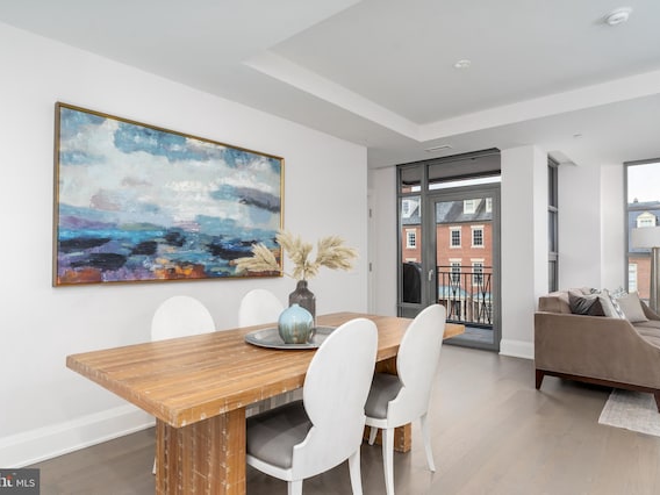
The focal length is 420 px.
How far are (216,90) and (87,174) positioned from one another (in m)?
1.19

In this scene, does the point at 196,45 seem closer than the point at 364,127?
Yes

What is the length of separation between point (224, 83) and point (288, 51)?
540 mm

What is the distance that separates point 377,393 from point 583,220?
5151 millimetres

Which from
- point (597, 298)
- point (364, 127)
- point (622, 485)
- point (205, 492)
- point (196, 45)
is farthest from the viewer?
point (364, 127)

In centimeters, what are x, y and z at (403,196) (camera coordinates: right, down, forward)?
(106, -72, 601)

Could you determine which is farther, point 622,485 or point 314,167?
point 314,167

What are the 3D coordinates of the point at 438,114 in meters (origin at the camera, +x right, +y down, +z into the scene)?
(1.12, -1.37, 4.34)

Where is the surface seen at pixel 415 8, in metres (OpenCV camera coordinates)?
(0.50, -1.41, 2.48)

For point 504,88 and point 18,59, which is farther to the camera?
point 504,88

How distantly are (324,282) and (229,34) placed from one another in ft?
8.39

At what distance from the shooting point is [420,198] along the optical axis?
19.2 feet

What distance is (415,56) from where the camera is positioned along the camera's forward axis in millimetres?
3084

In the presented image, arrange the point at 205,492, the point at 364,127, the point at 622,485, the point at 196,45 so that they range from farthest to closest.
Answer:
the point at 364,127 → the point at 196,45 → the point at 622,485 → the point at 205,492

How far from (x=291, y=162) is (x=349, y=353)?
2798 millimetres

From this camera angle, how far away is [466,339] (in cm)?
548

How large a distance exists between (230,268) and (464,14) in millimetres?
2426

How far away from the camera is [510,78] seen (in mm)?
3447

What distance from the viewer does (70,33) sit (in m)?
2.46

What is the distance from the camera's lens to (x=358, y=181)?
4878 millimetres

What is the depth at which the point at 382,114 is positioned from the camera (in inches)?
164

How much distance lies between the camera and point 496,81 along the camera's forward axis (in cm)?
352

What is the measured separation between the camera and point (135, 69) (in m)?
2.91
